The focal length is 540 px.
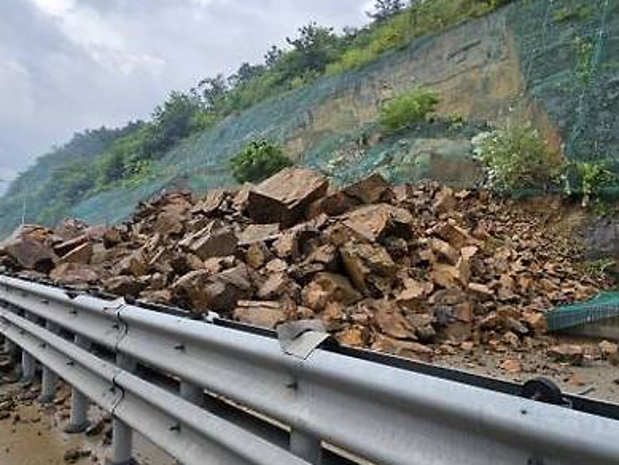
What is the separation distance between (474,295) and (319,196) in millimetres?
2915

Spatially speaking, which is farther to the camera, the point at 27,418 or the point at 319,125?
the point at 319,125

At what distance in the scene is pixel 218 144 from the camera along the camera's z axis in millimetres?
33318

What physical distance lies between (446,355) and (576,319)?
243 centimetres

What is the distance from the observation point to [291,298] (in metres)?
6.43

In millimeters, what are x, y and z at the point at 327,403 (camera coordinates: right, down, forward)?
(50, 492, 1602)

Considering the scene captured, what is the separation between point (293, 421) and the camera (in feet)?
5.59

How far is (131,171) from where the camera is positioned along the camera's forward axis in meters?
61.9

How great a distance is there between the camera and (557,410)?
104cm

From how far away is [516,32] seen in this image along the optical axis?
19.7 meters

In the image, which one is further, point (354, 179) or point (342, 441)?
point (354, 179)

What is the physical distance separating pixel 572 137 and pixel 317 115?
14.8 m

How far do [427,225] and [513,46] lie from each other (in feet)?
41.9

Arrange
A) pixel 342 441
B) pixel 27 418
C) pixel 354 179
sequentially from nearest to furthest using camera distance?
pixel 342 441 → pixel 27 418 → pixel 354 179

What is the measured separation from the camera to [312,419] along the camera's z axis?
1.63 m

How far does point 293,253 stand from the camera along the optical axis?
7.33 metres

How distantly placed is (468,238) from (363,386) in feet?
27.2

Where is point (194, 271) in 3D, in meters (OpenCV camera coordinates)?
(-1.35, 0.44, 6.38)

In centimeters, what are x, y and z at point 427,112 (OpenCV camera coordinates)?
(410, -422, 1864)

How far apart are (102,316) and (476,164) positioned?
37.4 feet

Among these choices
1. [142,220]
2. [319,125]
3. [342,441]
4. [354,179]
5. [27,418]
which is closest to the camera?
[342,441]

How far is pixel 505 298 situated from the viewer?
7789 millimetres

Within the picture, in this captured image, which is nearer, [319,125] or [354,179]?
[354,179]
